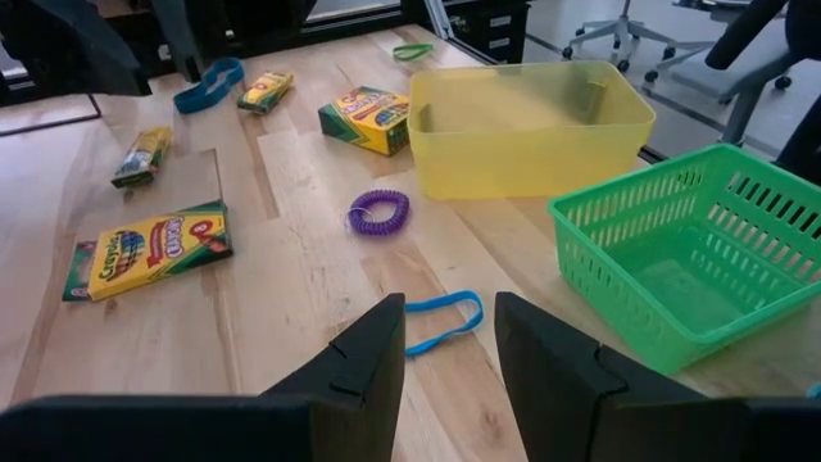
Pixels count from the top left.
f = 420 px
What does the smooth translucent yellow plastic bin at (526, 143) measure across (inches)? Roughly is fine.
7

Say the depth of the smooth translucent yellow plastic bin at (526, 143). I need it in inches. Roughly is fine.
12

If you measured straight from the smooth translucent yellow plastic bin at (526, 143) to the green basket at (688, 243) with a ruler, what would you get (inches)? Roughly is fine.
5

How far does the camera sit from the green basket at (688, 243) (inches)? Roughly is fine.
12

